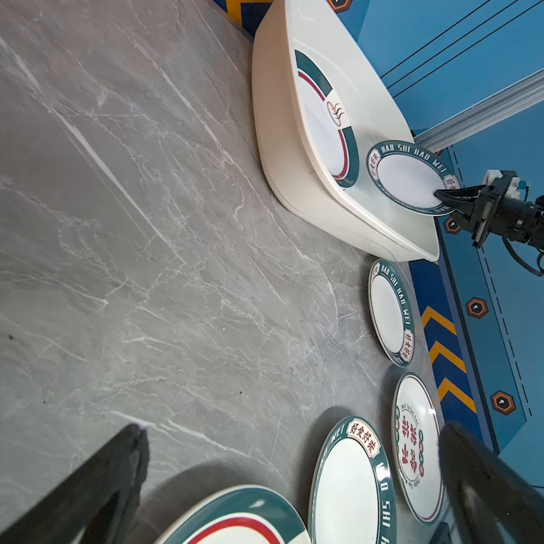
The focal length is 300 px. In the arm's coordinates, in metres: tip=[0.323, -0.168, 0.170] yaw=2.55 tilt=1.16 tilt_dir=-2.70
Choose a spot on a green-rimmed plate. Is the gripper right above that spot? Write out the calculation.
Green-rimmed plate: at (245, 514)
Where the gripper would land: (93, 433)
Error right in the image ≈ 0.113 m
Error up in the image ≈ -0.055 m
Image right, in the arm's axes = (cos(yaw), sin(yaw)) = (cos(2.55), sin(2.55)) = (-0.830, 0.558)
Image up, in the arm's axes = (-sin(yaw), cos(yaw)) = (-0.558, -0.830)
Move = error right × image right + error up × image up = 0.113 × (-0.830, 0.558) + (-0.055) × (-0.558, -0.830) = (-0.063, 0.109) m
New position = tip + move = (0.323, -0.168) + (-0.063, 0.109) = (0.260, -0.059) m
Length of the move = √((-0.063)² + 0.109²) = 0.126 m
Lined up (within 0.02 m)? 0.126 ≥ 0.02, so no
